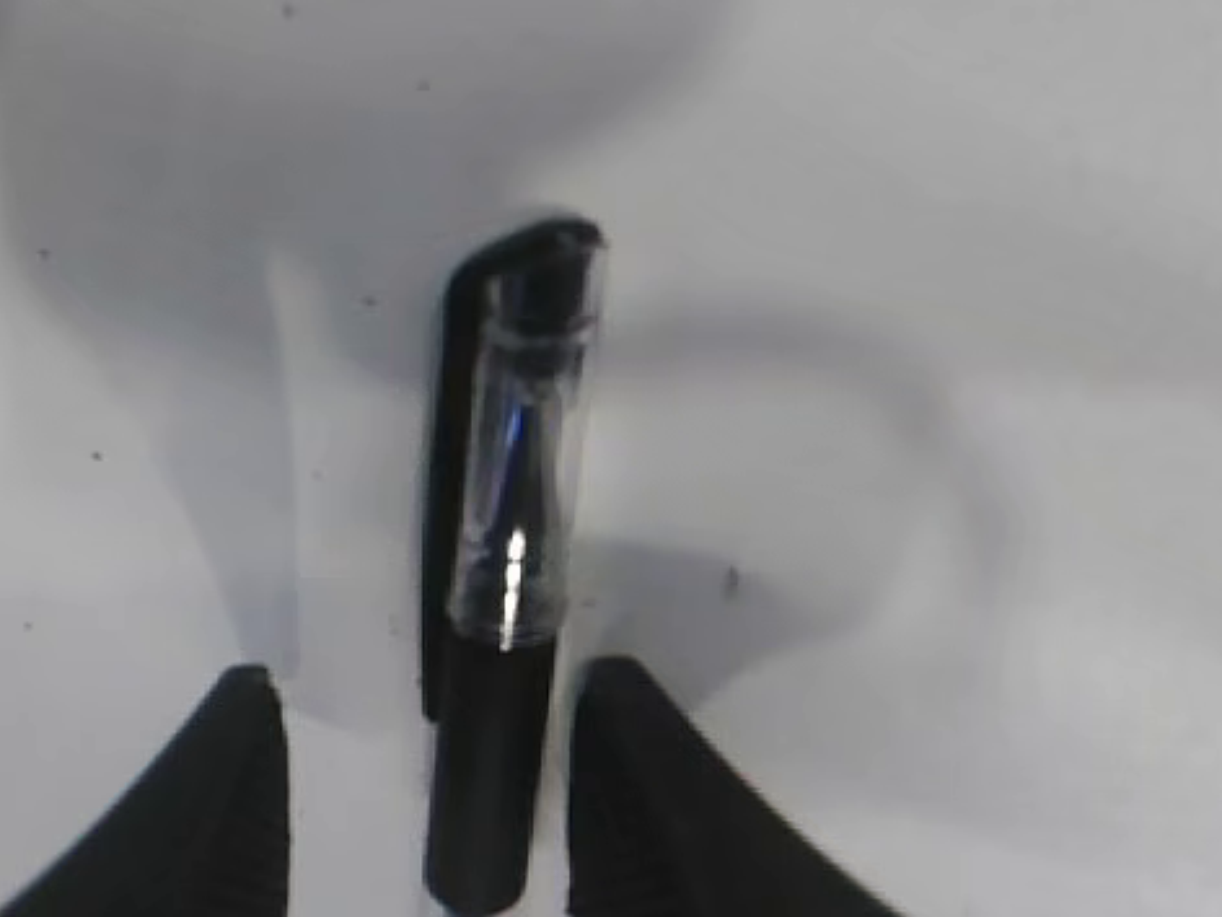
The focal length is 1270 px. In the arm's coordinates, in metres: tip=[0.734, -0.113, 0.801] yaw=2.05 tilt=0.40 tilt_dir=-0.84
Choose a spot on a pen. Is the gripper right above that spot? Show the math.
Pen: at (508, 534)
Going straight down, the gripper lands at: (422, 698)
Gap right in the image: about 0.009 m
Gap up in the image: about 0.024 m
Image right, in the arm's axes = (cos(yaw), sin(yaw)) = (cos(2.05), sin(2.05)) = (-0.461, 0.887)
Image up, in the arm's axes = (-sin(yaw), cos(yaw)) = (-0.887, -0.461)
Move = gap right * image right + gap up * image up = 0.009 * (-0.461, 0.887) + 0.024 * (-0.887, -0.461) = (-0.025, -0.003) m
Target = tip + move = (0.734, -0.113) + (-0.025, -0.003) = (0.709, -0.116) m
Length of the move = sqrt((-0.025)^2 + (-0.003)^2) = 0.025 m
Lined up (within 0.02 m)? 0.025 >= 0.02, so no
